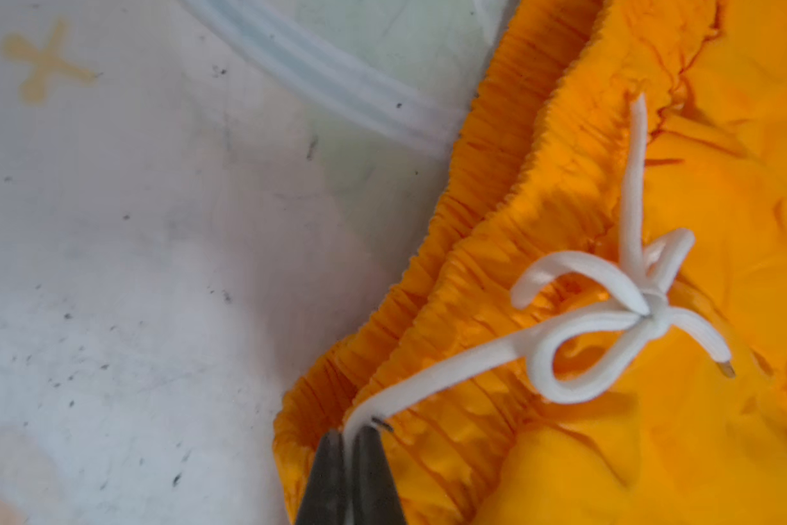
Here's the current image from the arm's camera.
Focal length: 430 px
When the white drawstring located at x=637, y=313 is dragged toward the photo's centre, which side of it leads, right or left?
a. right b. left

b

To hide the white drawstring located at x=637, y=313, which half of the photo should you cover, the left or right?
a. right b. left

a

